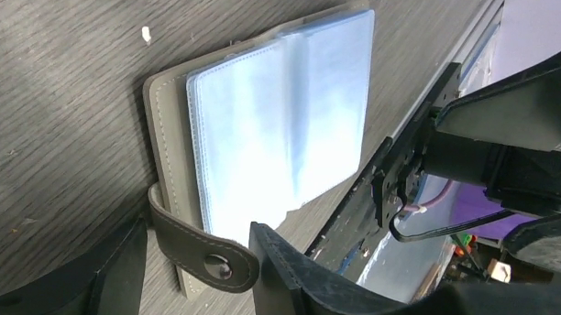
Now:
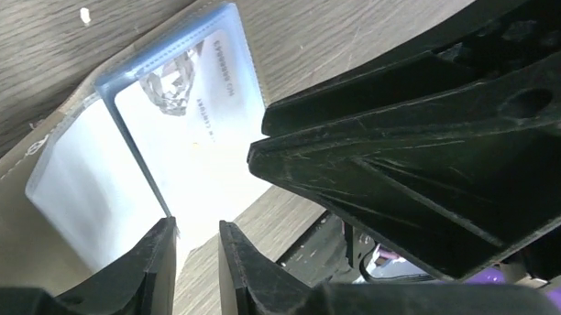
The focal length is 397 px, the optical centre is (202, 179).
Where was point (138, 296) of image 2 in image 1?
on the gripper
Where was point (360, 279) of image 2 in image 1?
[389, 237]
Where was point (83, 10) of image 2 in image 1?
[144, 29]
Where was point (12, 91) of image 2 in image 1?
[88, 125]
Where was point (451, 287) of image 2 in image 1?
on the gripper
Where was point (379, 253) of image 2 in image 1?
[403, 209]
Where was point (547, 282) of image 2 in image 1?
moved
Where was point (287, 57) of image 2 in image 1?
hidden
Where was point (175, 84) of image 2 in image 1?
moved
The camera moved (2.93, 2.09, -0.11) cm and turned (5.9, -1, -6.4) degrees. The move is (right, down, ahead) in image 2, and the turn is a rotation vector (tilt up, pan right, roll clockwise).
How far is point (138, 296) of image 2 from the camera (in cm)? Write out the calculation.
Same point in image 1: it moves with the camera, so can't triangulate
Depth by eye ≈ 7.8 cm
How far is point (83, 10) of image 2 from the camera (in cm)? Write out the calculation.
Same point in image 1: (144, 29)
Lens distortion: small
Corrected for the turn = (144, 29) rotated by (-5.9, 1, 6.4) degrees = (167, 69)
Disparity in x = 167 - 83 = 84 px
Pixels from centre = 167 - 202 = -35 px
Depth = (focal length * move right - pixels from centre * move ahead) / disparity = (397 * 2.93 - (-35) * (-0.11)) / 84 = (1163.21 - 3.85) / 84 = 1159.36 / 84 = 13.8 cm
